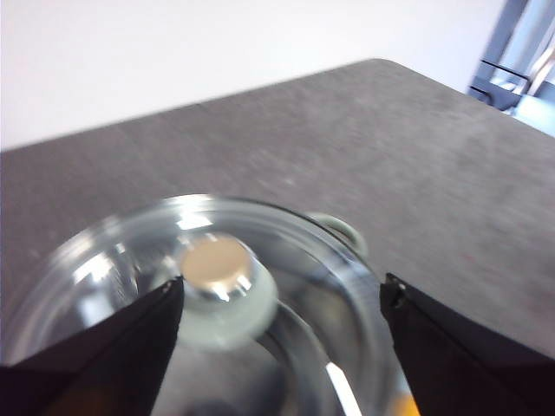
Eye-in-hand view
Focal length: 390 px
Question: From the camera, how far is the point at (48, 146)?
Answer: Somewhere near 58.2 cm.

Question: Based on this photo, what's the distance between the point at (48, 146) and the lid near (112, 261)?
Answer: Around 38.2 cm, point to point.

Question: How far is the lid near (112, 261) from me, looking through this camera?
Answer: It's about 29.6 cm away.

